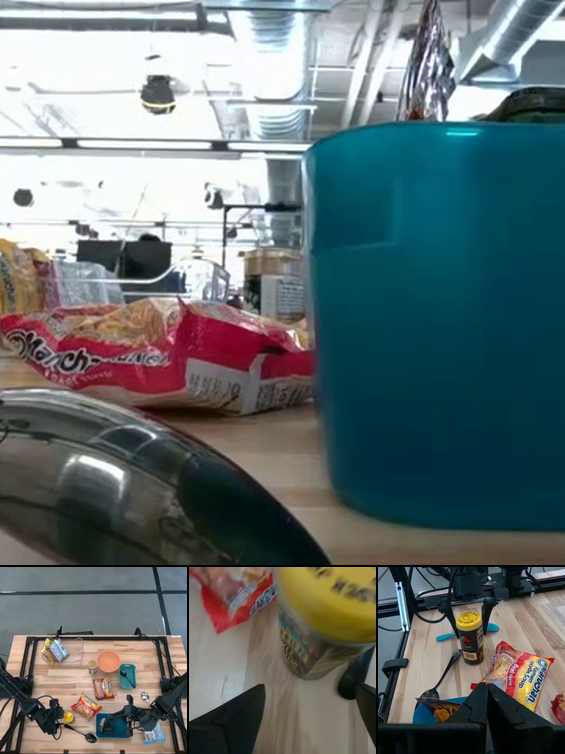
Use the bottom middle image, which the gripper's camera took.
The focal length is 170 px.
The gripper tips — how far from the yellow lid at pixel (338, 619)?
2.8 inches
